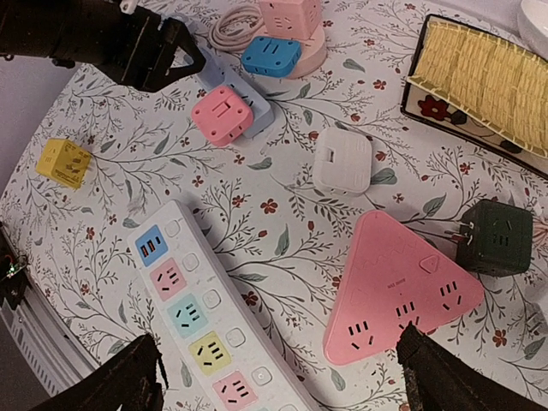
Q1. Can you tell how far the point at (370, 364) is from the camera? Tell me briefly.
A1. Close to 23.2 cm.

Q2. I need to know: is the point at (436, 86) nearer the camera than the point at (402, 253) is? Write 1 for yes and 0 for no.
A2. 0

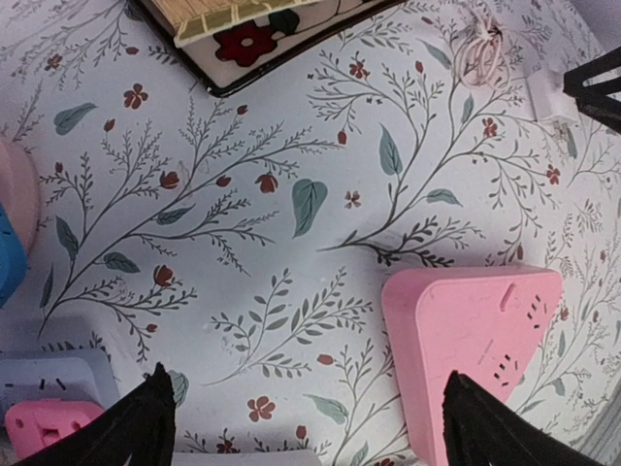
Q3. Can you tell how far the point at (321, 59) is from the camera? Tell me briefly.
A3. Close to 19.4 cm.

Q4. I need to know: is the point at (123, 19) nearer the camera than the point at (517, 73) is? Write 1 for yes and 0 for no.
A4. 1

